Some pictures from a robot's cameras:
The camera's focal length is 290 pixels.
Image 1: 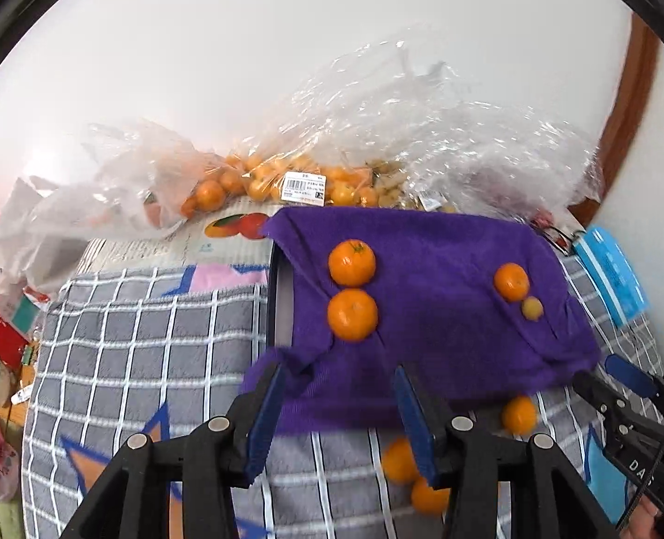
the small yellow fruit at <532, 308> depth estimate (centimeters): 24.7
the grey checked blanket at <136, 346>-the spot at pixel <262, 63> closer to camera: grey checked blanket at <136, 346>
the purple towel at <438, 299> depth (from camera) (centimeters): 26.5
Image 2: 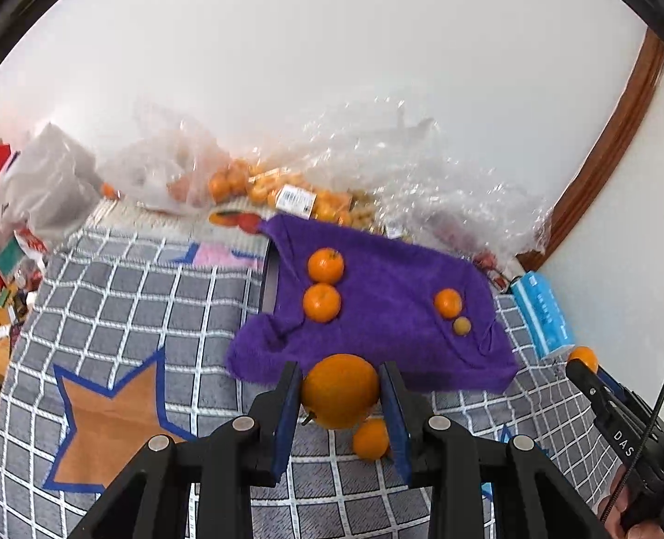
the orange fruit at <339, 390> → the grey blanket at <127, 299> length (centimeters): 26.9
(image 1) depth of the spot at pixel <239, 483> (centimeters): 5.8
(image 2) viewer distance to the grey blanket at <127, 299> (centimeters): 25.0
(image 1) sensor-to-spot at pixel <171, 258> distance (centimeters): 28.4
